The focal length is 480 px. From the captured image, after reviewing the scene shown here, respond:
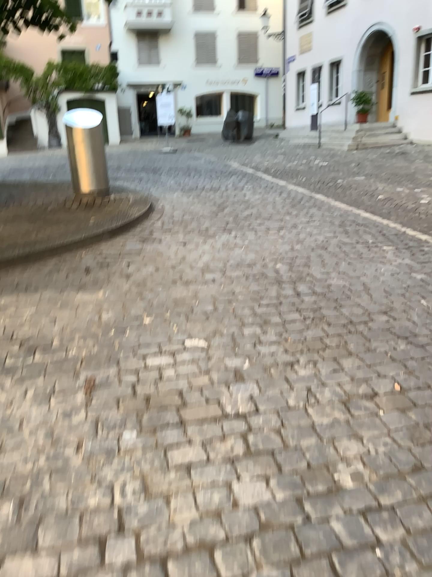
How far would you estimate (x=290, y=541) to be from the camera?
5.11 ft

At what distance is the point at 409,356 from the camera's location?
2.78 m

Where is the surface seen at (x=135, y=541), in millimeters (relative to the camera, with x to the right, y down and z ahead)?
(-259, 836, 1546)

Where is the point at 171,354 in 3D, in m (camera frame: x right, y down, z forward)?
(-0.25, 0.41, 2.74)

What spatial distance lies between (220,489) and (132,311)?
5.66 ft

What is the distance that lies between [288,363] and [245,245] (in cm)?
229

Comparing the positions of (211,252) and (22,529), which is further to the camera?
(211,252)

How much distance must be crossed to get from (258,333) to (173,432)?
1.09m

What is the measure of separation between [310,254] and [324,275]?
1.83 ft

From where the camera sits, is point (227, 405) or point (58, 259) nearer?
point (227, 405)

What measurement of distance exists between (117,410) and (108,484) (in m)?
0.47

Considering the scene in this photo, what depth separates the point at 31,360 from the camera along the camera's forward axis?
8.59 feet

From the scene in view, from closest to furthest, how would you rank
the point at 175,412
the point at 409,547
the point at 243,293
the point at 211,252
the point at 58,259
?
1. the point at 409,547
2. the point at 175,412
3. the point at 243,293
4. the point at 58,259
5. the point at 211,252

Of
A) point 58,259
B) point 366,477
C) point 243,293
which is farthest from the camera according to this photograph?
point 58,259

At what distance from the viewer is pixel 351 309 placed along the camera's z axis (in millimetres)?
3410

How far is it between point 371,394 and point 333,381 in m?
0.20

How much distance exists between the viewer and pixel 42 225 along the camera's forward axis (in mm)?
4816

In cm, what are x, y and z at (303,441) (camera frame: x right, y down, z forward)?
(38, 68, 204)

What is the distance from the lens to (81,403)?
7.40 ft

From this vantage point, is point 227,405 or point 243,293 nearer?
point 227,405

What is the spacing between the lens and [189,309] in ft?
11.0

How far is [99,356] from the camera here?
106 inches

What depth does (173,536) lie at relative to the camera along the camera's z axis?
157 cm
